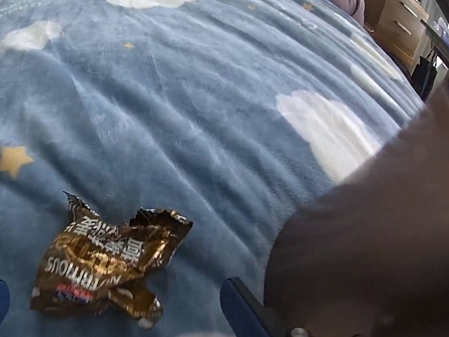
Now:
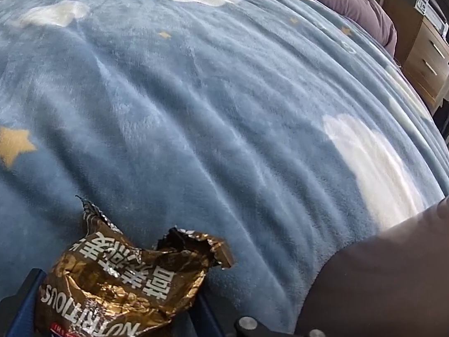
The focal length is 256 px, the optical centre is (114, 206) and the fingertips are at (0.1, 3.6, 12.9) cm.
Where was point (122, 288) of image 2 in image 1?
[105, 255]
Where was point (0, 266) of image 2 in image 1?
[17, 252]
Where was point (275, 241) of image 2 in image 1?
[233, 207]
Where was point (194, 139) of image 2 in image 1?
[158, 135]
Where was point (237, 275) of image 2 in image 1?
[202, 235]
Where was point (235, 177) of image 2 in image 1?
[194, 161]
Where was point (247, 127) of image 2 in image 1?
[204, 118]
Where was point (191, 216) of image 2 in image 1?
[159, 195]
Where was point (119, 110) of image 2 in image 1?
[95, 121]
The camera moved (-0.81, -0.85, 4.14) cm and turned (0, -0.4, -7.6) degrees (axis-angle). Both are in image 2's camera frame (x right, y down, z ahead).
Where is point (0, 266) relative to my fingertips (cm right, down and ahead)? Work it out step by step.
Same point in image 1: (17, 252)
Lens distortion: too large to triangulate
Depth ≈ 12.7 cm
Right of the camera ≈ -6.2 cm
Down from the camera ≈ 3.3 cm
From the fingertips = (right, down, depth) − fingertips = (-6.2, 3.3, 12.7) − (0.1, 3.6, 12.9) = (-6.3, -0.3, -0.2) cm
Would closing now pinch that exact spot? no
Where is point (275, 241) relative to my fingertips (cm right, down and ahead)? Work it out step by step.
Same point in image 1: (233, 207)
Lens distortion: too large to triangulate
Depth ≈ 12.4 cm
Right of the camera ≈ 9.2 cm
Down from the camera ≈ 2.0 cm
From the fingertips = (right, down, depth) − fingertips = (9.2, 2.0, 12.4) − (0.1, 3.6, 12.9) = (9.1, -1.6, -0.5) cm
Would closing now pinch that exact spot? no
